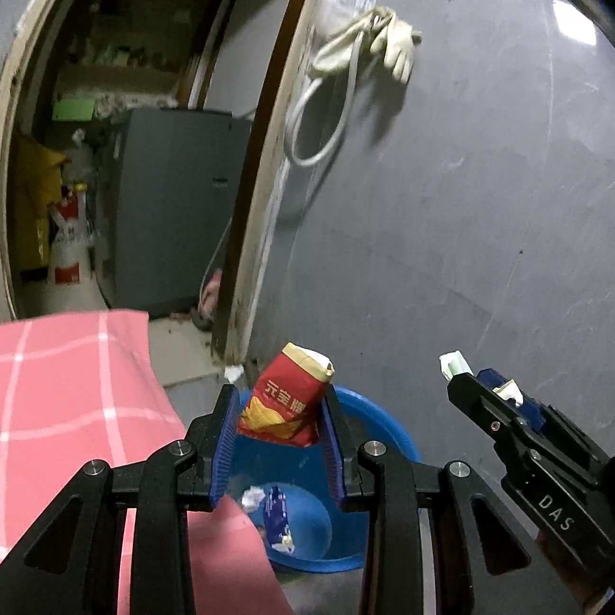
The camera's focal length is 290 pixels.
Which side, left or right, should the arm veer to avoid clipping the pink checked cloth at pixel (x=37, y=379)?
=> right
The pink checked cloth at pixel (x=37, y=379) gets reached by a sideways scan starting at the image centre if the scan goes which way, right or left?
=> left
